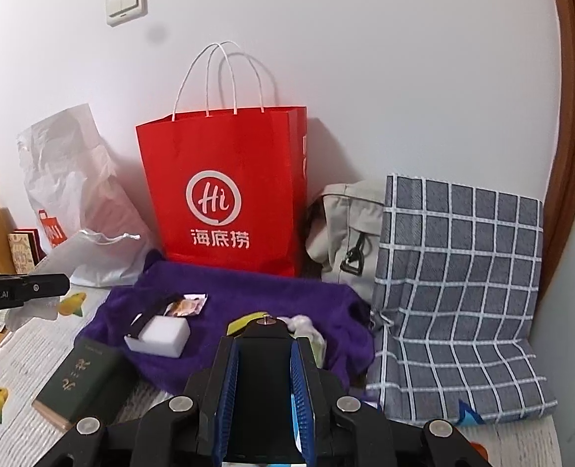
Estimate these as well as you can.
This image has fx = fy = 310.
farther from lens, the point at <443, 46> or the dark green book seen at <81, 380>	the point at <443, 46>
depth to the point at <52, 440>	22.2 centimetres
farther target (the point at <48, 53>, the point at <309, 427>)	the point at <48, 53>
